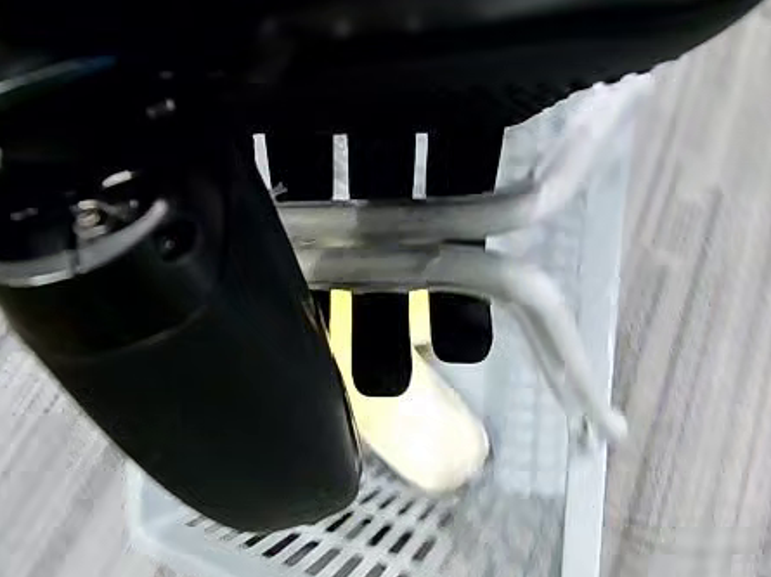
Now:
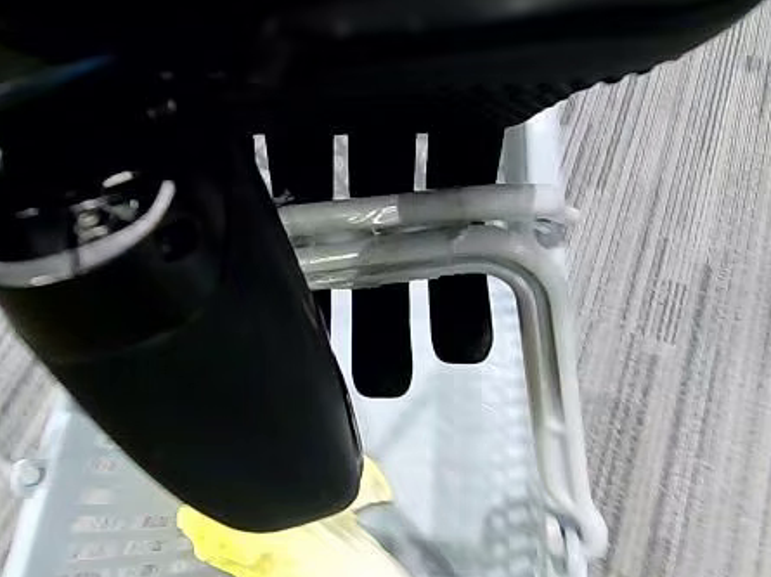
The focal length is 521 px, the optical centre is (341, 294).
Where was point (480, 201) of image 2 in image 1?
moved
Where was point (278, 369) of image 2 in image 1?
on the gripper
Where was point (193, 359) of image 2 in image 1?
on the gripper
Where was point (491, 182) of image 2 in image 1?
on the gripper
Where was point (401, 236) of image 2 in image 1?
moved
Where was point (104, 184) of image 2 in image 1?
on the gripper
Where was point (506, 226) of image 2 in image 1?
moved
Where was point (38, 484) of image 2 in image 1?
hidden
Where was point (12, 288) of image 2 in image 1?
on the gripper
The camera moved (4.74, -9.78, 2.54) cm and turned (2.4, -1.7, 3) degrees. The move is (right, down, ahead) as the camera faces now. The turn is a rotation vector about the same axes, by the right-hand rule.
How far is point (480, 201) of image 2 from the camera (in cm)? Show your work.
Same point in image 1: it moved, so can't triangulate
Estimated depth ≈ 9.8 cm
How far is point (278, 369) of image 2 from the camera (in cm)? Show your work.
Same point in image 1: it moves with the camera, so can't triangulate
Estimated depth ≈ 6.2 cm
